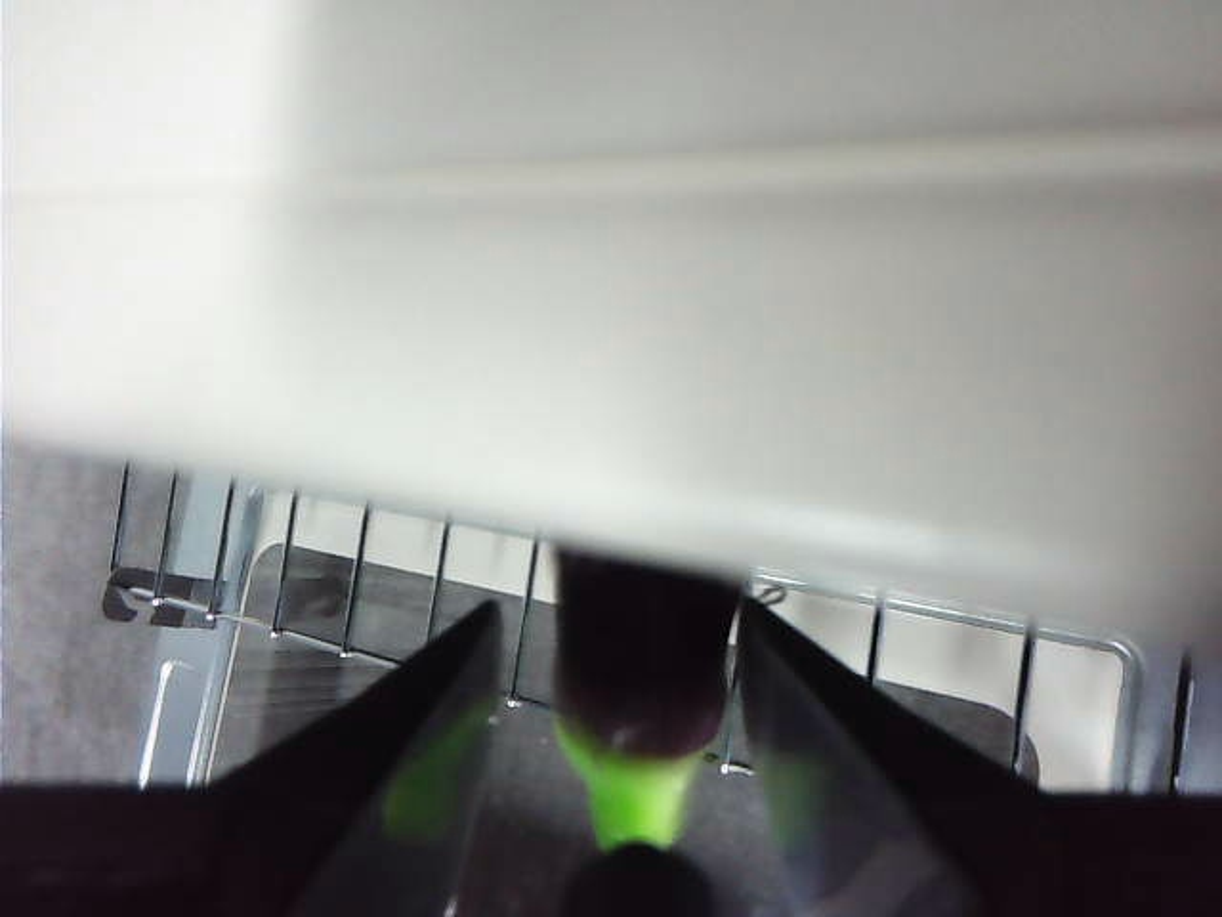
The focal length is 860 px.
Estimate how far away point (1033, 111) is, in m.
0.085
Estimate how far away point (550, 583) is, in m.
0.264
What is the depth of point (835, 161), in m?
0.090
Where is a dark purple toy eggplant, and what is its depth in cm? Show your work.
Position in the image: (640, 660)
Endpoints: (610, 848), (650, 566)
Apparent span = sqrt((650 - 610)^2 + (848 - 566)^2) = 285 px
Physical span: about 4.8 cm
Depth = focal length * physical span / apparent span = 860 * 4.8 / 285 = 14.5 cm
